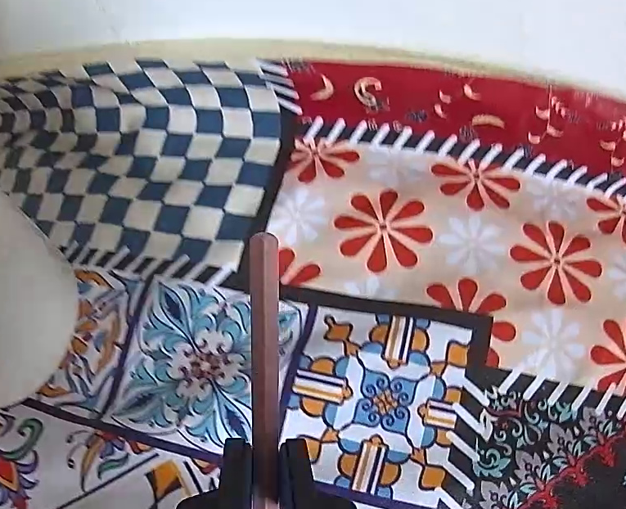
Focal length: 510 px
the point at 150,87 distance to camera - 9.1 in.
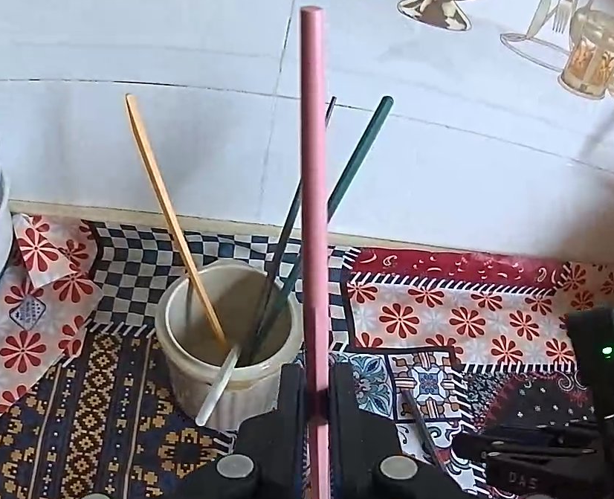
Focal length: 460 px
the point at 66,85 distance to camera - 12.3 in.
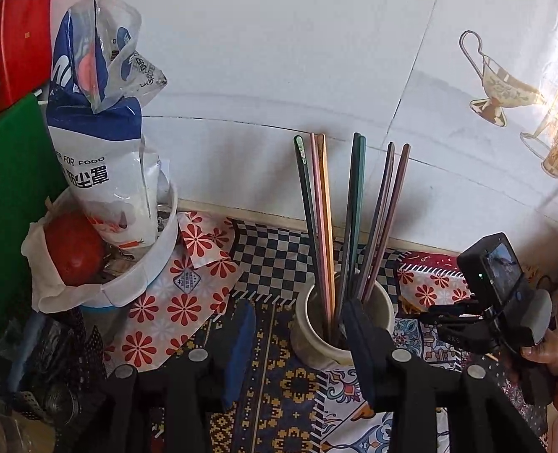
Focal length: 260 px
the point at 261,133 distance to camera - 10.4 in.
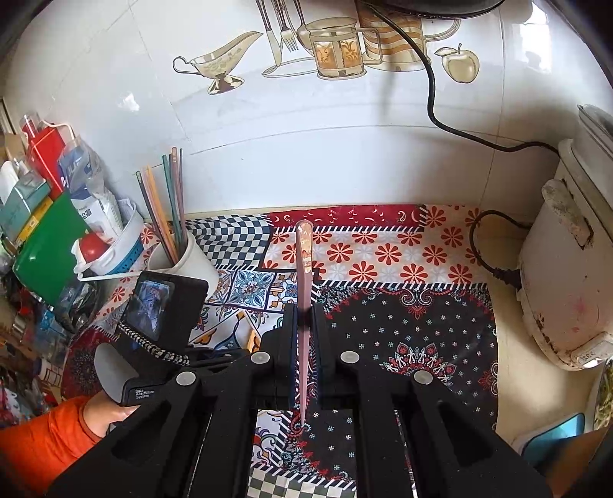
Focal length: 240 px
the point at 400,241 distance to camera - 13.6 in.
